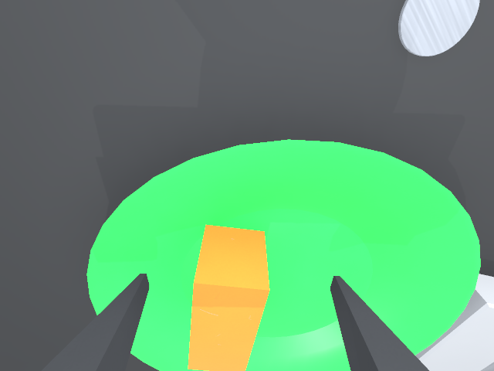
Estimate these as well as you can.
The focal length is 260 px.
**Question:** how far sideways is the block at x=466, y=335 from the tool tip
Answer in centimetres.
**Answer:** right 13

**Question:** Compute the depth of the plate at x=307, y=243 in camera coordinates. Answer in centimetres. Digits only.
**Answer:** 14

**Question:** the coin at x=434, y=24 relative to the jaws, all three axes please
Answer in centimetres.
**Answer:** right 7 / up 11 / forward 2

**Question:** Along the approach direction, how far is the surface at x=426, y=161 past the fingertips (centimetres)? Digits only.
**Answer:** 2

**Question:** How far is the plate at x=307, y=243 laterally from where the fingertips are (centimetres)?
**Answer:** right 4

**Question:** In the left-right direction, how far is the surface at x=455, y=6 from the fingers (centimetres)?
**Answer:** right 7

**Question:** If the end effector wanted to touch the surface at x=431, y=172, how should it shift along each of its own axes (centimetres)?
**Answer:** right 9 / up 5 / forward 2

